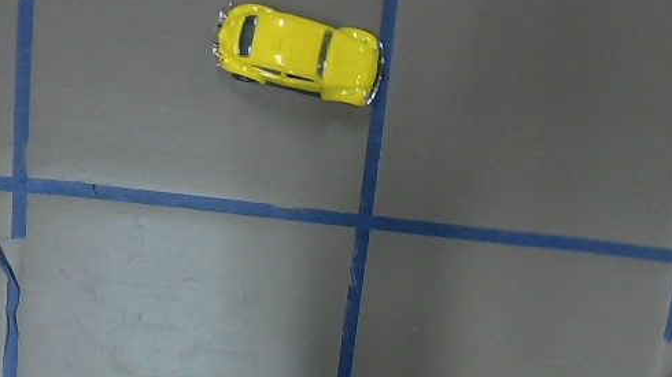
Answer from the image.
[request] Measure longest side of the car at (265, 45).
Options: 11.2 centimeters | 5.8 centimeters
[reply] 11.2 centimeters
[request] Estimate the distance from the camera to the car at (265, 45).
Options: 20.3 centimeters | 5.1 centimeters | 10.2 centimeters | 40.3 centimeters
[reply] 40.3 centimeters
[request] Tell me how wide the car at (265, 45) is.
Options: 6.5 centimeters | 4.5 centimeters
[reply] 4.5 centimeters
